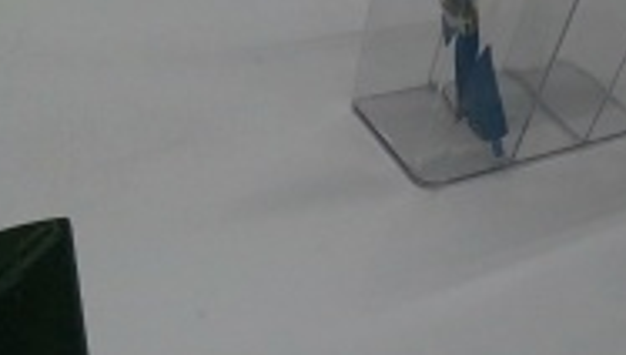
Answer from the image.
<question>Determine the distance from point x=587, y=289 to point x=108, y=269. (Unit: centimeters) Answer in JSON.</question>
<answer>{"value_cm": 15.8}</answer>
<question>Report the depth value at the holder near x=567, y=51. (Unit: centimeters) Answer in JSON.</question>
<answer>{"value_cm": 25.8}</answer>
